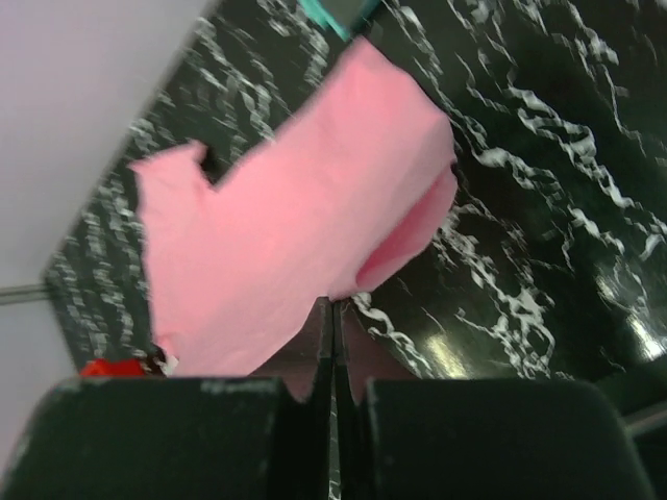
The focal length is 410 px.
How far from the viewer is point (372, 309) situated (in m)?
0.497

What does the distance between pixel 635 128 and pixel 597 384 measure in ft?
0.769

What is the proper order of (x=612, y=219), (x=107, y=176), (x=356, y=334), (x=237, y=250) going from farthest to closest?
(x=107, y=176)
(x=237, y=250)
(x=612, y=219)
(x=356, y=334)

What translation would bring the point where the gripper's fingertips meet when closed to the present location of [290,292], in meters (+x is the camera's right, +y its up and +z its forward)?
(-0.052, -0.023, 0.316)

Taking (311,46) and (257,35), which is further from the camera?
(257,35)

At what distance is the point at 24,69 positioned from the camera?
21.79 inches

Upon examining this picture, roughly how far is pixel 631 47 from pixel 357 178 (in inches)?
10.40

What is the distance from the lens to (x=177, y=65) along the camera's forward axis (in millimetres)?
665

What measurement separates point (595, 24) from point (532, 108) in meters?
0.084

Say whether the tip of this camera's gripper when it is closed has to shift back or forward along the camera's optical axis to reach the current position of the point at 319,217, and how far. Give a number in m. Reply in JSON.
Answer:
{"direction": "forward", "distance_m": 0.293}

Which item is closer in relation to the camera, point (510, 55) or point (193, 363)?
point (510, 55)

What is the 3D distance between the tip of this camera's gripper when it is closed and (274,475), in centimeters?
11.0

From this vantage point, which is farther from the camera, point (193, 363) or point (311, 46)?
point (193, 363)

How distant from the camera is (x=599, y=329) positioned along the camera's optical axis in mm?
375

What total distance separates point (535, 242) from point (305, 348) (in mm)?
366

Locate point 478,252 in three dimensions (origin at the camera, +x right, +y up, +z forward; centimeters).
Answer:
(14.8, 0.2, 42.9)

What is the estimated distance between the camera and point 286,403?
1.62 inches

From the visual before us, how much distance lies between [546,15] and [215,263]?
18.14 inches

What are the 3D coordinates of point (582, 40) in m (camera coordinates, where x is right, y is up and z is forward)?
(0.224, 0.197, 0.370)

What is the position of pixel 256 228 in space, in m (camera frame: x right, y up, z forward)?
(-0.098, 0.031, 0.497)

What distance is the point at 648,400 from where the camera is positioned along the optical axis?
1.179 feet

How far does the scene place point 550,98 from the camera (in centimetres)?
38.6

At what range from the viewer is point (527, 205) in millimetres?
402

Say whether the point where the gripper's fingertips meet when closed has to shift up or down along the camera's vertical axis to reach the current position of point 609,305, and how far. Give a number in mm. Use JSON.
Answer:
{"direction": "down", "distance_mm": 28}

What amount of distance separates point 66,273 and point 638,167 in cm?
102.3

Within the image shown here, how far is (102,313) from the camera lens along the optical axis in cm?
82.0

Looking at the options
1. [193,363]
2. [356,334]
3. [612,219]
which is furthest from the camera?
[193,363]
